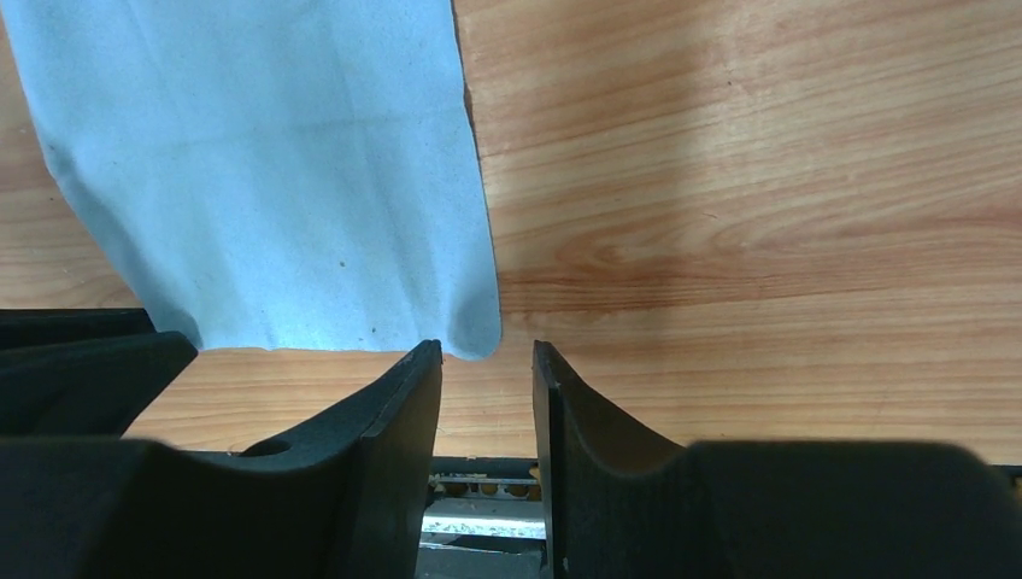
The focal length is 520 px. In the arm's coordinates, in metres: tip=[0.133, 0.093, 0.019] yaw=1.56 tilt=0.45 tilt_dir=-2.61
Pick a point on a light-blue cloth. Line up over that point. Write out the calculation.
Light-blue cloth: pixel (253, 129)
Where the gripper would land: (494, 337)
Gap right in the image ≈ -0.067 m
Gap up in the image ≈ 0.058 m
Image right, in the arm's axes = (cos(yaw), sin(yaw)) = (cos(1.56), sin(1.56)) = (0.011, 1.000)
Image up, in the arm's axes = (-sin(yaw), cos(yaw)) = (-1.000, 0.011)
Move = gap right × image right + gap up × image up = -0.067 × (0.011, 1.000) + 0.058 × (-1.000, 0.011) = (-0.059, -0.066) m
Target = tip + move = (0.133, 0.093) + (-0.059, -0.066) = (0.074, 0.027) m
Length of the move = √((-0.059)² + (-0.066)²) = 0.089 m
Already lined up (within 0.02 m)? 0.089 ≥ 0.02, so no
